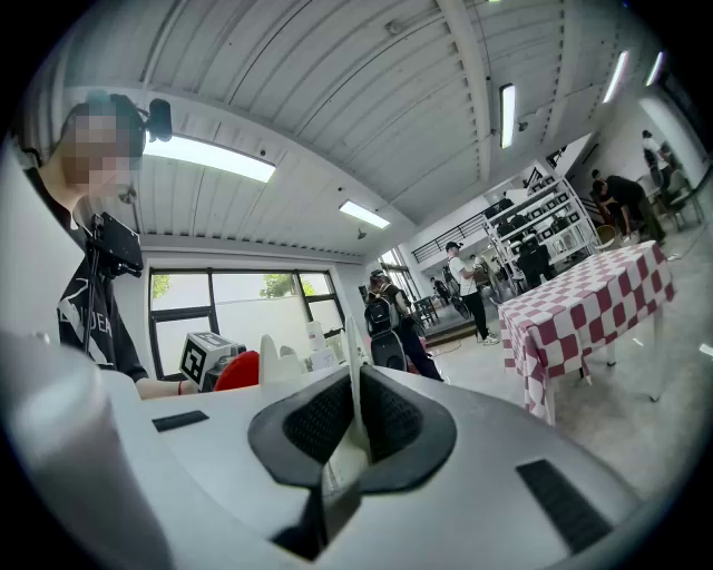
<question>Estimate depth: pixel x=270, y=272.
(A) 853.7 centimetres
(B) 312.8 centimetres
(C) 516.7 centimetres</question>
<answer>B</answer>
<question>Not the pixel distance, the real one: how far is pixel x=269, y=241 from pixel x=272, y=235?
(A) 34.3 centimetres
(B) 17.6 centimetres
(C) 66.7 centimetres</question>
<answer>B</answer>
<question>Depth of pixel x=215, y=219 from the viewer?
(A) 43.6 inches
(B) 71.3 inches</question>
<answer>B</answer>
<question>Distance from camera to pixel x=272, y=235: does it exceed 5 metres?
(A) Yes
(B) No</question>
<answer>B</answer>
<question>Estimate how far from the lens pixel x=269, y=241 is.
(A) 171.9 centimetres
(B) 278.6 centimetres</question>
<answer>B</answer>
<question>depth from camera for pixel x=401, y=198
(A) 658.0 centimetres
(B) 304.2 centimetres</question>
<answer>B</answer>
